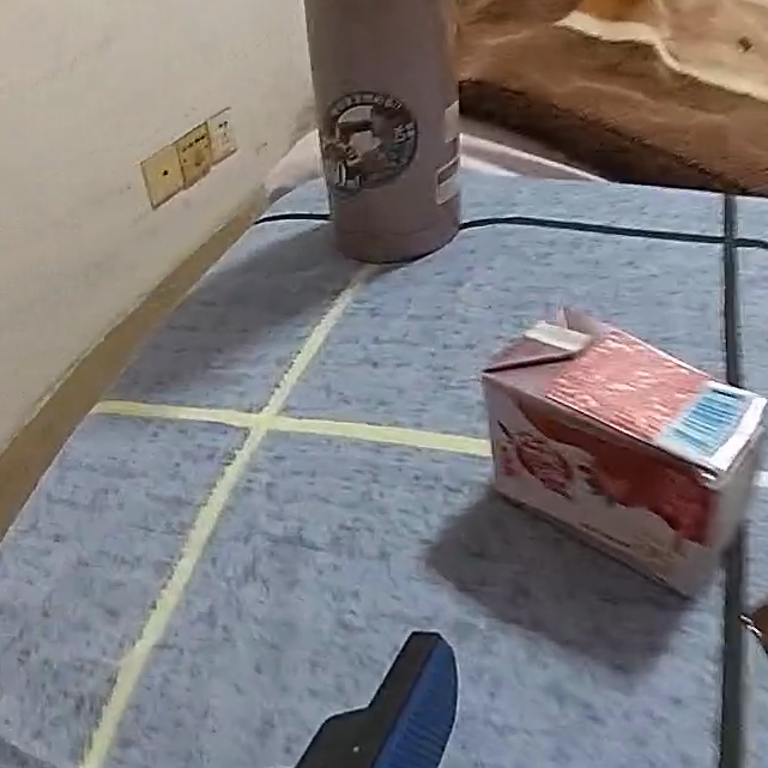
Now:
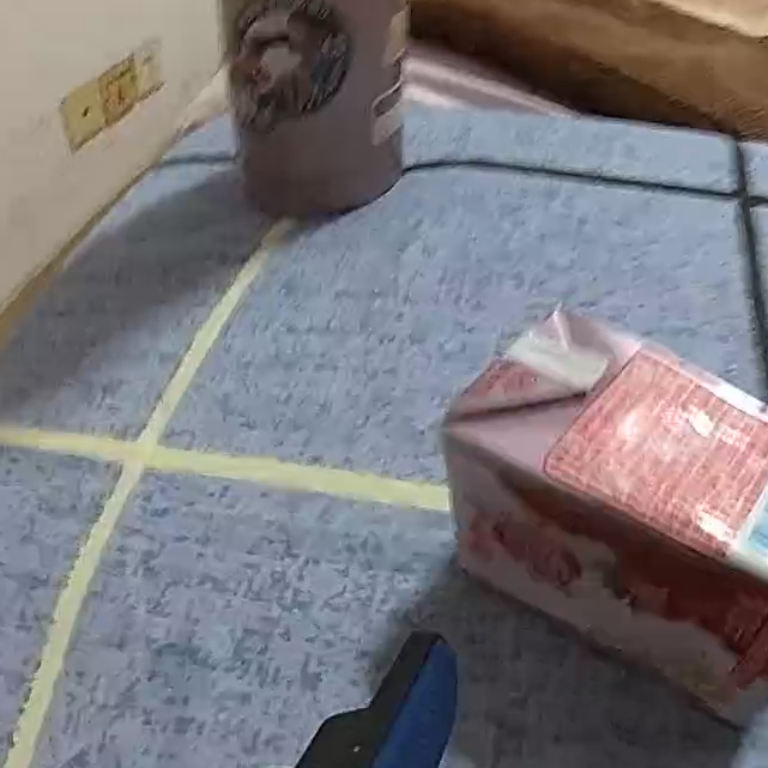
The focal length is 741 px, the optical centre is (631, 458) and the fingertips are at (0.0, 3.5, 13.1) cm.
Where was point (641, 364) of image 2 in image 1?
[613, 338]
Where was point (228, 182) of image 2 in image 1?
[321, 235]
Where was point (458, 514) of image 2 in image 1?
[494, 450]
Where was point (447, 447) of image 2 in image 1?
[483, 387]
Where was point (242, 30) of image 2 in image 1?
[334, 118]
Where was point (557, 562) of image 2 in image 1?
[557, 471]
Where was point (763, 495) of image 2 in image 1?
[683, 412]
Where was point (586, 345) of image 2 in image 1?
[578, 328]
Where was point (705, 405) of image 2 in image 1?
[652, 362]
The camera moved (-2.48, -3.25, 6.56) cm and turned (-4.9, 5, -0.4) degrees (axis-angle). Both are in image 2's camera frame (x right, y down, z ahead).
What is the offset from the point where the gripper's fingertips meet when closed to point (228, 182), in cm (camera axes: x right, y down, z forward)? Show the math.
In image 1: (321, 235)
Lens distortion: too large to triangulate
Estimated depth ~ 24.2 cm
Right of the camera ~ -15.7 cm
Down from the camera ~ -10.7 cm
From the fingertips = (right, down, depth) - fingertips = (-15.7, -10.7, 24.2) - (0.0, 3.5, 13.1) = (-15.7, -14.2, 11.1) cm
Between the fingers? no
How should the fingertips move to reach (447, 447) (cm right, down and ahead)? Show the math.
In image 1: (483, 387)
Lens distortion: small
Without the rotation = (483, 387) rotated by (4.9, -5, 0.4) degrees = (413, 319)
Parallax in y = 319 - 447 = -128 px
Pixels from centre = 319 - 458 = -139 px
Depth = (focal length * move down - pixels from centre * move ahead) / parallax = (741 * (-3.25) - (-139) * 6.56) / (-128) = (-2408.25 - (-911.84)) / (-128) = -1496.41 / (-128) = 11.7 cm
Right of the camera = (x - centre x) * depth / focal length = (447 - 631) * 11.7 / 741 = -2.9 cm
Down from the camera = (y - centre y) * depth / focal length = (447 - 458) * 11.7 / 741 = -0.2 cm
From the fingertips = (right, down, depth) - fingertips = (-2.9, -0.2, 11.7) - (0.0, 3.5, 13.1) = (-2.9, -3.7, -1.4) cm
Between the fingers? no
